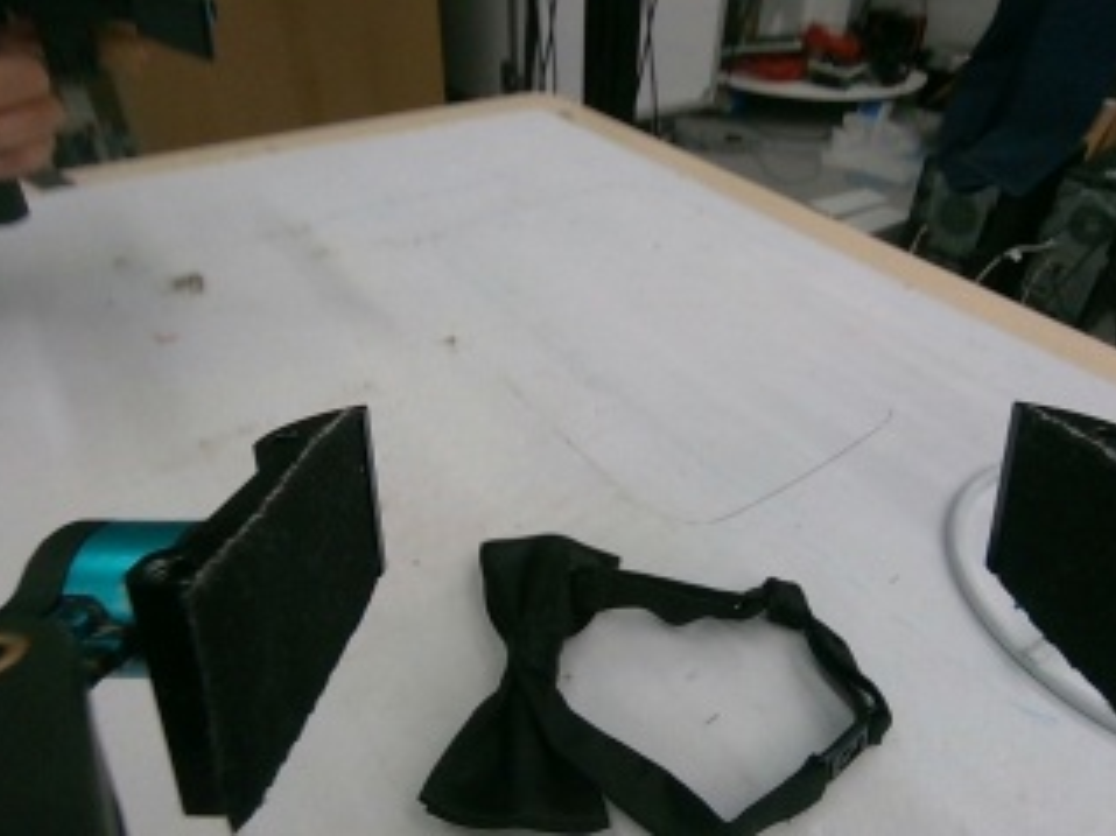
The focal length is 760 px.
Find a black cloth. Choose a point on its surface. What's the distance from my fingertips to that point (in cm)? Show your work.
Where the fingertips would meet: pixel (666, 459), depth ≈ 11.2 cm
Black cloth: pixel (530, 771), depth ≈ 19.1 cm
Forward = object depth − fingertip depth = 19.1 − 11.2 = 7.9 cm
Right of the fingertips ≈ -2.8 cm
Down from the fingertips ≈ 8.3 cm
Total distance = √(forward² + right² + down²) = √(7.9² + (-2.8)² + 8.3²) = 11.8 cm
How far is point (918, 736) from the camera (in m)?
0.220
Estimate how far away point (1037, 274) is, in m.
1.635
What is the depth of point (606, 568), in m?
0.238
